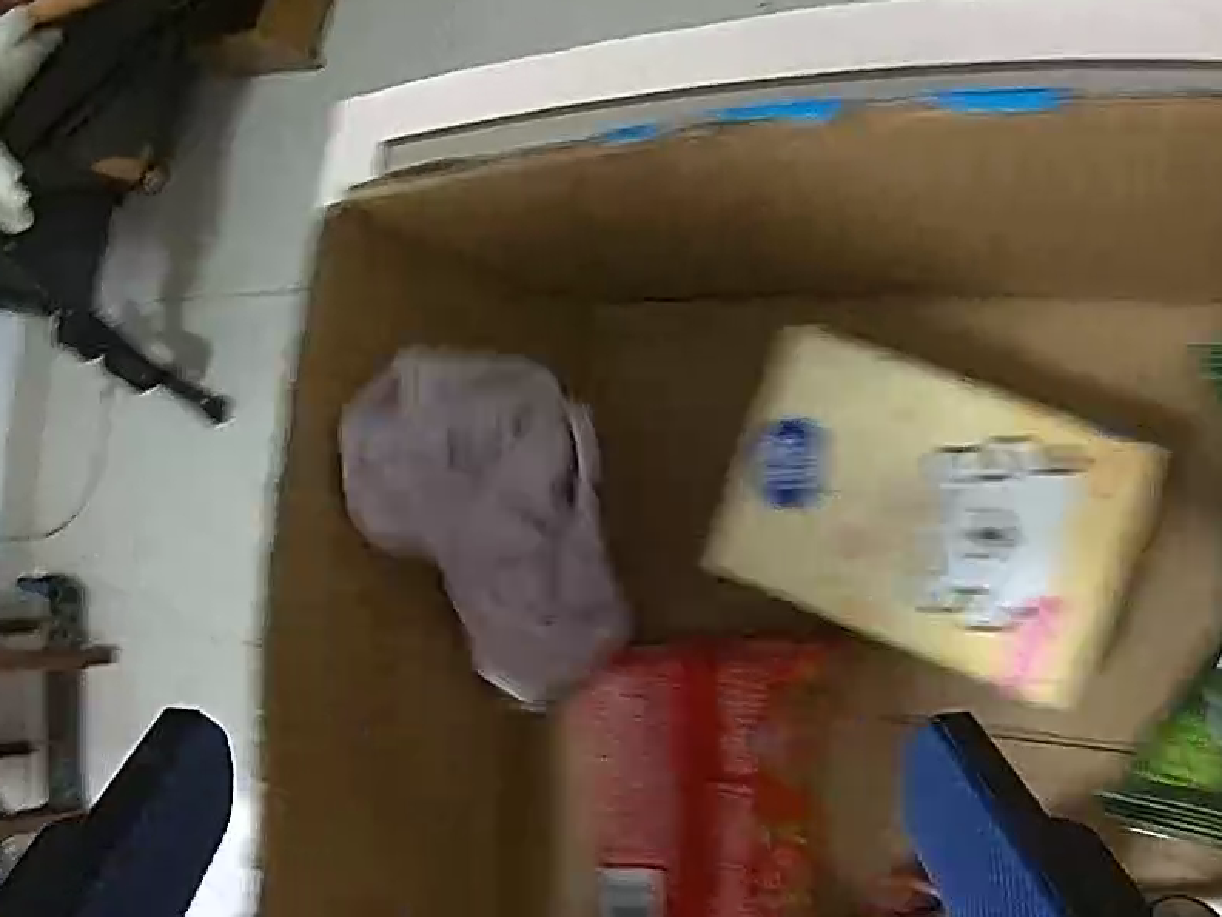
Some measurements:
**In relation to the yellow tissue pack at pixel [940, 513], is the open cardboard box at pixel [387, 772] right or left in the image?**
left

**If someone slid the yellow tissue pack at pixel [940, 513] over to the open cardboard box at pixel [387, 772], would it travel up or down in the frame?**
down

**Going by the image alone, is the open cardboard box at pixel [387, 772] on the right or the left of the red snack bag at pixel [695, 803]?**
left

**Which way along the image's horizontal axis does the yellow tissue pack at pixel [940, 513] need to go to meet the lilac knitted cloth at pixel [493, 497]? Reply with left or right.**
left

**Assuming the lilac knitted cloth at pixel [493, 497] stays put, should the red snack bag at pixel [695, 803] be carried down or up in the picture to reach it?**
up

